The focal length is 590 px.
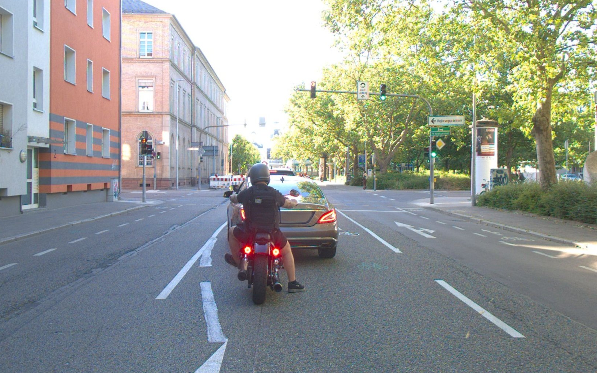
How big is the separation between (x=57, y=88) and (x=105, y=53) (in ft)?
22.0

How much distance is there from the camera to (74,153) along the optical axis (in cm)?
2433

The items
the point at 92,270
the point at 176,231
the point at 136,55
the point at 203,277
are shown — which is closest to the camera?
the point at 203,277

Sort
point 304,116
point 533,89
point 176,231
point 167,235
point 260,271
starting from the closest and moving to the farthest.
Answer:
point 260,271 → point 167,235 → point 176,231 → point 533,89 → point 304,116

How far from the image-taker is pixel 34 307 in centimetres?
702

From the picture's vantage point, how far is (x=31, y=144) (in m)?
20.0

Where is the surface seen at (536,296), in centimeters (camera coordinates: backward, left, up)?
(-770, -307, -135)

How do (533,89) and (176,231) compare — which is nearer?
(176,231)

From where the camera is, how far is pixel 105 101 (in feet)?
92.9

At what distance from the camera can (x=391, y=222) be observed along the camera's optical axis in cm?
1861

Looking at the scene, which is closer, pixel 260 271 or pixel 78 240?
pixel 260 271

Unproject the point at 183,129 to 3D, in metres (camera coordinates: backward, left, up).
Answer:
(-55.02, 10.78, 5.06)

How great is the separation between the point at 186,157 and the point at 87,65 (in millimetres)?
31490

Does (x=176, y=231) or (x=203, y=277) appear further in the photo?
(x=176, y=231)

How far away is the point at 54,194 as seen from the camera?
22.4m

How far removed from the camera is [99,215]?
2071 centimetres

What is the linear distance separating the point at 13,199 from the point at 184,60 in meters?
39.0

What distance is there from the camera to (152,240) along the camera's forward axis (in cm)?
1367

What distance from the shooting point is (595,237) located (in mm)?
14212

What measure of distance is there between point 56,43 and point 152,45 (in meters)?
26.6

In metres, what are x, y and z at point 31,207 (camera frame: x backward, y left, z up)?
(-20.98, 9.54, -0.71)

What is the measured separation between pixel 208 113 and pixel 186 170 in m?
17.3

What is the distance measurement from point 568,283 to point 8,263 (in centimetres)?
913
